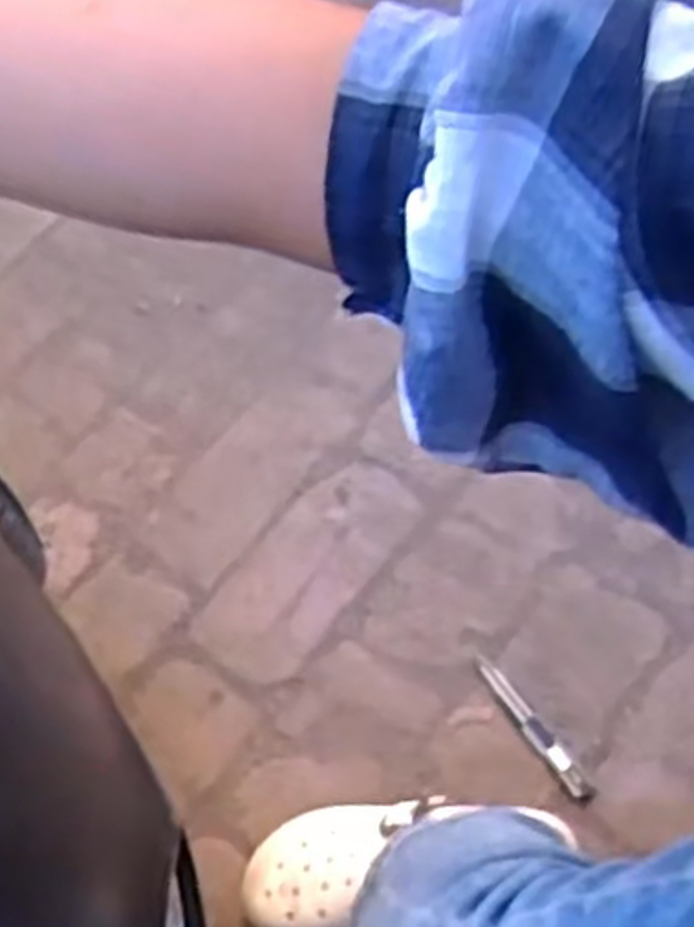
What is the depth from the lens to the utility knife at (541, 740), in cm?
97.1
